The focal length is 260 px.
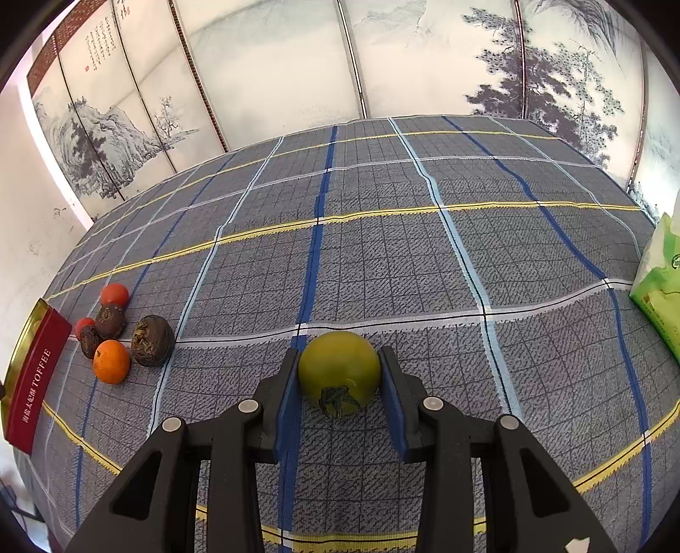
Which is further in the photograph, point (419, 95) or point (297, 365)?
point (419, 95)

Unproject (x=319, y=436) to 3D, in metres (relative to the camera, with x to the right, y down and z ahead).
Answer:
(-0.009, 0.068, 0.107)

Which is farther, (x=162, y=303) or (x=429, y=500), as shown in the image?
(x=162, y=303)

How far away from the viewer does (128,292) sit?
0.222 meters

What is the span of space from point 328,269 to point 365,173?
0.144 m

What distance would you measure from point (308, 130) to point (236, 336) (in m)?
0.439

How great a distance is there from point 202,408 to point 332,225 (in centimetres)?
16.4

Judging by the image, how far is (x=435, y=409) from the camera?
0.236ft

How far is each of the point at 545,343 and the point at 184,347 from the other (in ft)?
0.744

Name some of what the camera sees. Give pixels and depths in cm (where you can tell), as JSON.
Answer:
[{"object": "green fruit", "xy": [338, 372], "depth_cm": 9.7}, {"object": "painted folding screen", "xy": [382, 64]}, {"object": "tin", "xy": [31, 383]}, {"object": "green packet", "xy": [658, 289]}]

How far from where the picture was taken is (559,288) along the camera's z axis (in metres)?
0.125

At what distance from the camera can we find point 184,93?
62.0 centimetres

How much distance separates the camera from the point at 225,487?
0.141 feet

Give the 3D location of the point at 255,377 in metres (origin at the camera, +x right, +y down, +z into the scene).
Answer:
(-0.046, 0.048, 0.134)

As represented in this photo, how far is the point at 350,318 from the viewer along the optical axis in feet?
0.482

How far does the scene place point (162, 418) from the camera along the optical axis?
124 mm

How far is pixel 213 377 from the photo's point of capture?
0.138 meters

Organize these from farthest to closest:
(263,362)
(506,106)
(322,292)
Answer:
1. (506,106)
2. (322,292)
3. (263,362)
